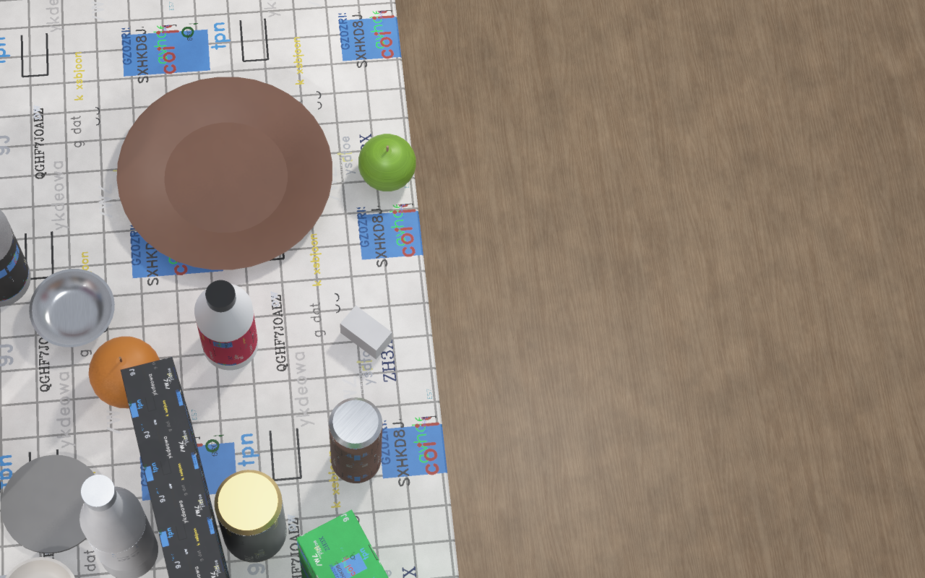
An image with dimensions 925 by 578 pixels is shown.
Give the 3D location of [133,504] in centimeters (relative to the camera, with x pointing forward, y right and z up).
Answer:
(166.3, -31.3, -20.5)

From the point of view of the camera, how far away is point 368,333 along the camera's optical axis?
1.877 metres

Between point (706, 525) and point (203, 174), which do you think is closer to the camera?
point (203, 174)

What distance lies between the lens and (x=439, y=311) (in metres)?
2.913

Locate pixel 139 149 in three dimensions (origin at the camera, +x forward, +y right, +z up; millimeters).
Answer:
(1960, -362, 157)

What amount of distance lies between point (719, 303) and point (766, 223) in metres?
0.175

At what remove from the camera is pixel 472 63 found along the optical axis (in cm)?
309.4

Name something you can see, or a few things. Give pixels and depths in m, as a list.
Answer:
- bottle [117, 528]: 1.645 m
- block [366, 331]: 1.877 m

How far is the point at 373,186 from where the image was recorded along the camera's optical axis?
194.3 cm

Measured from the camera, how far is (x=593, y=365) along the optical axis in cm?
289.2

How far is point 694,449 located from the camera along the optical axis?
2.847m

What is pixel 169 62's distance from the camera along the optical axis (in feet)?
6.624

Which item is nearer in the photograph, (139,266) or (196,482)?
(196,482)

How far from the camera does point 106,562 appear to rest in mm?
1732

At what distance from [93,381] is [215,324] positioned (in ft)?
0.491

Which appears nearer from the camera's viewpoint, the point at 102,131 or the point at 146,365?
the point at 146,365

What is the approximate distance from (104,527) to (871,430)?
5.232ft

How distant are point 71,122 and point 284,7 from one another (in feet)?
0.926
